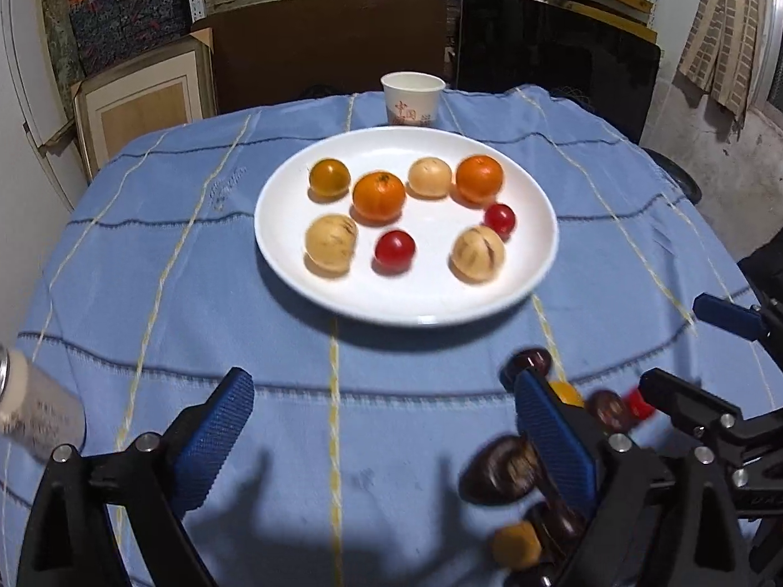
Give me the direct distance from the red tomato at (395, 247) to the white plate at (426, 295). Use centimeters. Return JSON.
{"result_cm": 4.2}

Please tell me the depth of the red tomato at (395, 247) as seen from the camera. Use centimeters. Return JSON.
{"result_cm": 24.5}

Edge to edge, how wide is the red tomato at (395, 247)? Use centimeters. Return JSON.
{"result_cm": 2.8}

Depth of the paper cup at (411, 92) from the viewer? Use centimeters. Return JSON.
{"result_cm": 33.0}

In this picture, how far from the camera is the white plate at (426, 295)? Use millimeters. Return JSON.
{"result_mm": 249}

